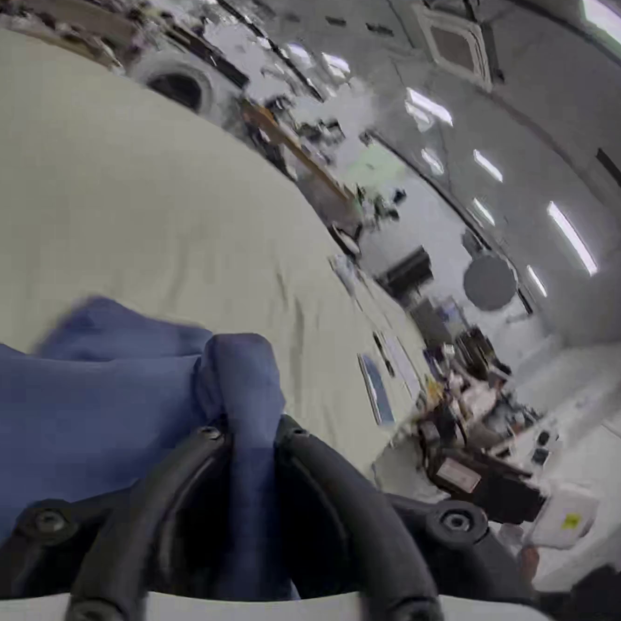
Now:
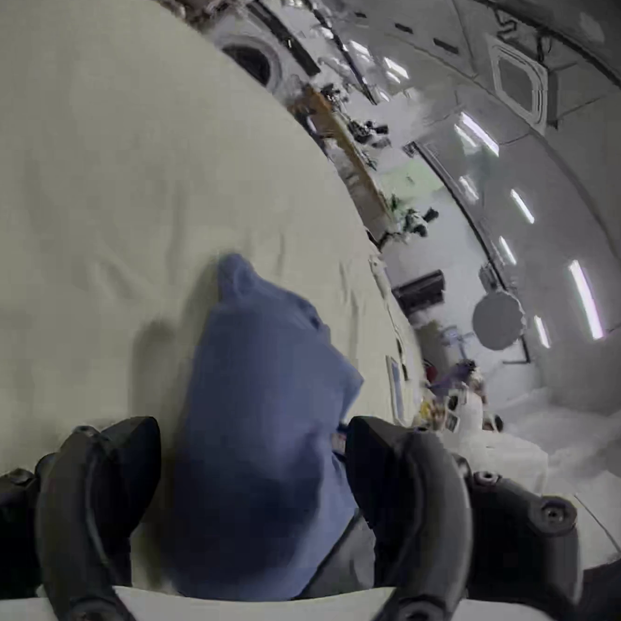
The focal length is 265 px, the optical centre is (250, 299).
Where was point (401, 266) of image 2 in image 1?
[382, 253]
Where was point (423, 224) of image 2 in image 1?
[393, 207]
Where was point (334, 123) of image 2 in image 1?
[277, 130]
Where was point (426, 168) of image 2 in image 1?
[384, 152]
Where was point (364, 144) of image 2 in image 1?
[318, 143]
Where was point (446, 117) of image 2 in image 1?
[394, 97]
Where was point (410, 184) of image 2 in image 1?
[371, 171]
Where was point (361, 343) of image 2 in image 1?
[309, 352]
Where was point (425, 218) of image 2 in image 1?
[394, 201]
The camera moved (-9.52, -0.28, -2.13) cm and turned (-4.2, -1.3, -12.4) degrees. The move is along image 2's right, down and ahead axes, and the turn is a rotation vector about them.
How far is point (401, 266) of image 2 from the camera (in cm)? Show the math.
Match in image 1: (382, 253)
Lens distortion: too large to triangulate
Depth ≈ 432.3 cm
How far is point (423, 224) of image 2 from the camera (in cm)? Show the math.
Match in image 1: (393, 207)
Lens distortion: too large to triangulate
Depth ≈ 348.7 cm
